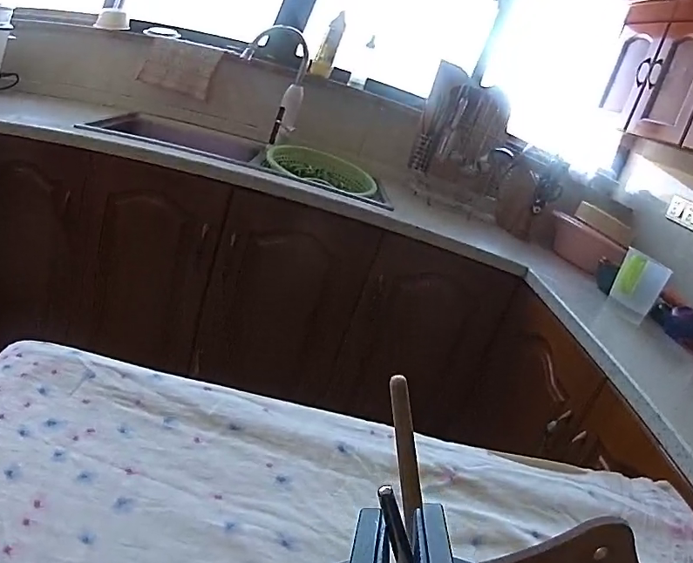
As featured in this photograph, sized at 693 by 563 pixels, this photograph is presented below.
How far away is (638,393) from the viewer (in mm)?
737

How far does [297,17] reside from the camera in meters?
1.708

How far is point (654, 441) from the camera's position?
2.193ft

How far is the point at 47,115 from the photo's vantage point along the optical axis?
4.023 feet

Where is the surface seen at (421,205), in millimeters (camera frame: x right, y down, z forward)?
(203, -215, 1482)

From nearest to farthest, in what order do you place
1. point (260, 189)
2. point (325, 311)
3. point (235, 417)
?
point (235, 417)
point (260, 189)
point (325, 311)

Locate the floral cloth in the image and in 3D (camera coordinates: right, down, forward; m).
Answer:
(70, 494), at (-0.195, 0.136, 0.316)

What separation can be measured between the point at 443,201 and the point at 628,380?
0.933m

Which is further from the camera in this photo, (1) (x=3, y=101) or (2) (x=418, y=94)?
(2) (x=418, y=94)

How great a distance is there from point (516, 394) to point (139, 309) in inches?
36.04

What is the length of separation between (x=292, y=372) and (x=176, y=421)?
93.2 centimetres

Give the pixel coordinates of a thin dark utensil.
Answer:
[390, 511]

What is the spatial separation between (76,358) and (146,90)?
4.526 ft

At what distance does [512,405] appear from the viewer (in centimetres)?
113.1

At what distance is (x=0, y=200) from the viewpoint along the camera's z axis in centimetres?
114.0

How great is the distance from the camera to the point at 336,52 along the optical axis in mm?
1609

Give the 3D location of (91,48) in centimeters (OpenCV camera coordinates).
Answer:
(-84.9, -81.2, 154.1)

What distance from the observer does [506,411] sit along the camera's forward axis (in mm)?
1140

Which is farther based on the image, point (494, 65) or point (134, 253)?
point (494, 65)
